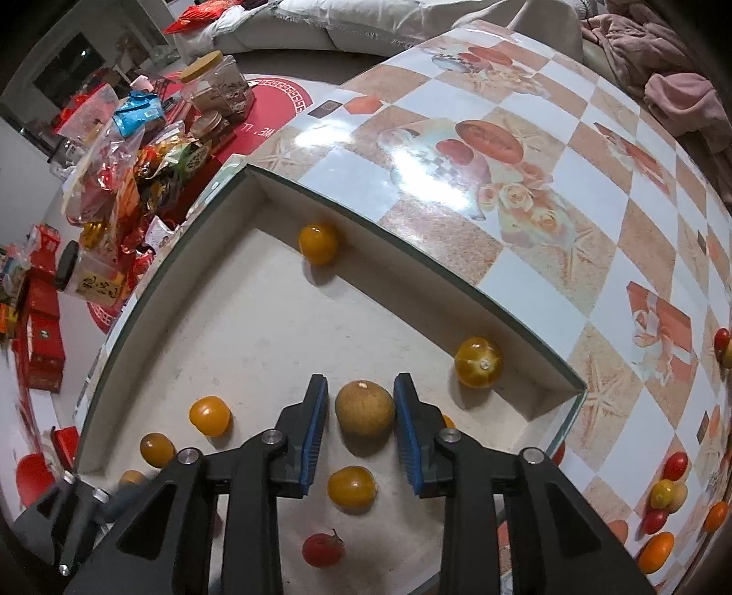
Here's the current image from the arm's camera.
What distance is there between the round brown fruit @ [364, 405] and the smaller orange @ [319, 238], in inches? Approximately 3.2 inches.
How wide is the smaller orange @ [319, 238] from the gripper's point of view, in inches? Approximately 0.8 inches.
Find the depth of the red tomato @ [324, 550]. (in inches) Approximately 3.8 inches.
